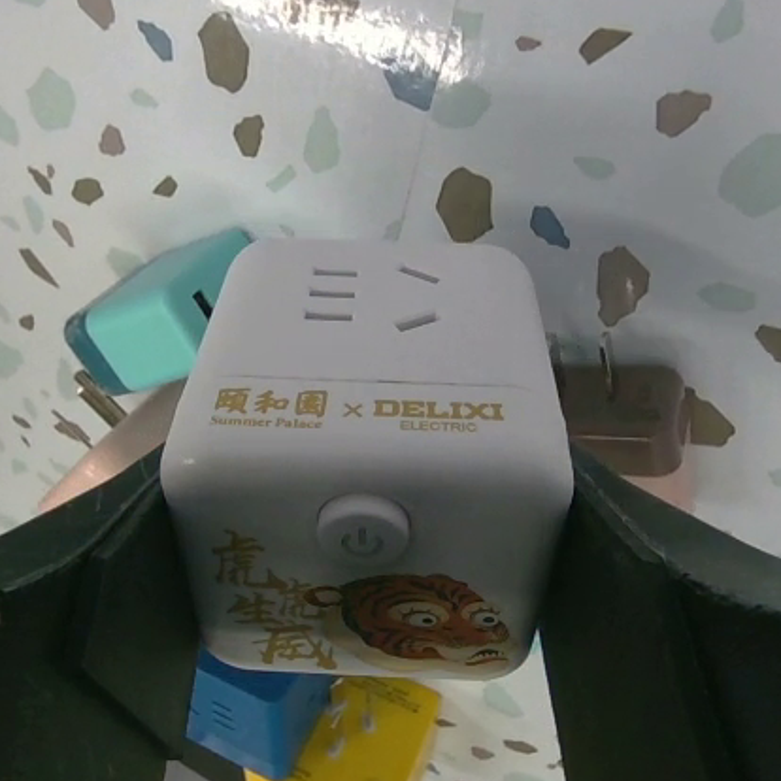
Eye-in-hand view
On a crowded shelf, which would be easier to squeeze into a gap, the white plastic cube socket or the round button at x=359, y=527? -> The round button.
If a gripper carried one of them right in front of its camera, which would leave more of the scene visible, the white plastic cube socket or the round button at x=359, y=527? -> The round button.
